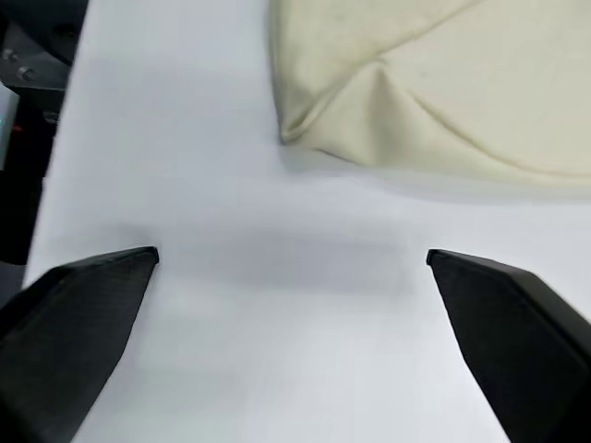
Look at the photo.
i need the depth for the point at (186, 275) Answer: 0.105 m
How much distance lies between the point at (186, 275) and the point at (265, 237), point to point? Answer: 0.033 m
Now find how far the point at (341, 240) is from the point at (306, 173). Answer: 0.030 m
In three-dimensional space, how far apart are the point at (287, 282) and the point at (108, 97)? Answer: 0.105 m
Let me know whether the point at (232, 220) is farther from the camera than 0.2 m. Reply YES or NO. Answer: NO
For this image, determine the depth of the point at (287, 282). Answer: 0.108 m
